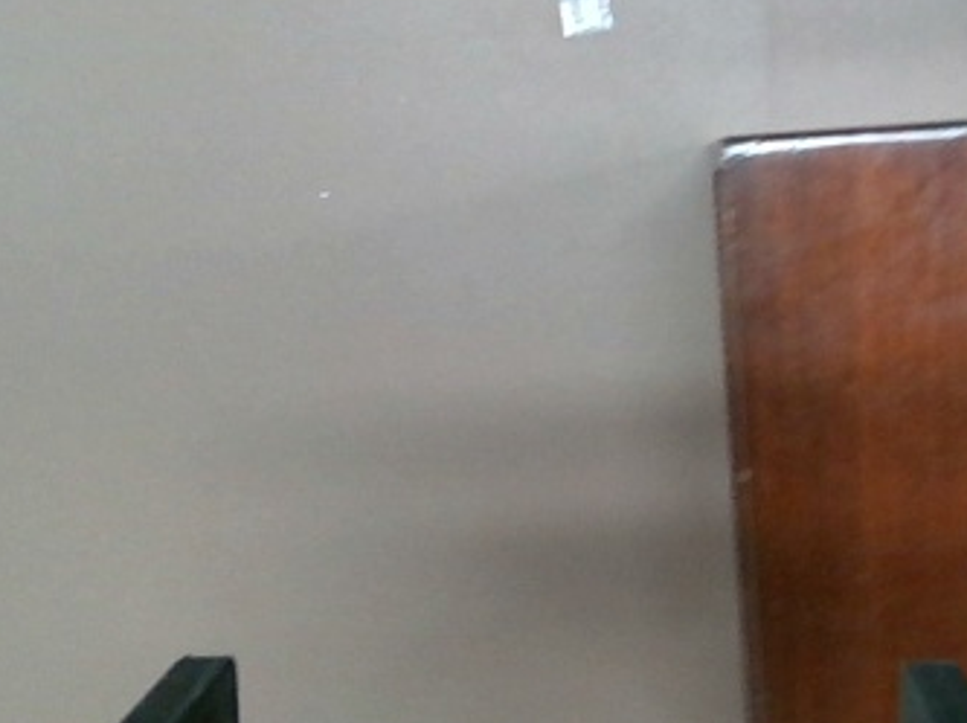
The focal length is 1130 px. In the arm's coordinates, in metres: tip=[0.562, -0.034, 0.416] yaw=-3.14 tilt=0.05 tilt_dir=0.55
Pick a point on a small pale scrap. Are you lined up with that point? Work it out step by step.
Small pale scrap: at (585, 4)
Where the gripper would land: (659, 289)
Gap right in the image ≈ -0.035 m
Gap up in the image ≈ 0.146 m
Image right, in the arm's axes = (cos(yaw), sin(yaw)) = (cos(-3.14), sin(-3.14)) = (-1.000, -0.002)
Image up, in the arm's axes = (-sin(yaw), cos(yaw)) = (0.002, -1.000)
Move = gap right × image right + gap up × image up = -0.035 × (-1.000, -0.002) + 0.146 × (0.002, -1.000) = (0.035, -0.146) m
New position = tip + move = (0.562, -0.034) + (0.035, -0.146) = (0.597, -0.180) m
Distance to move = √(0.035² + (-0.146)²) = 0.150 m
Lined up (within 0.02 m)? 0.150 ≥ 0.02, so no
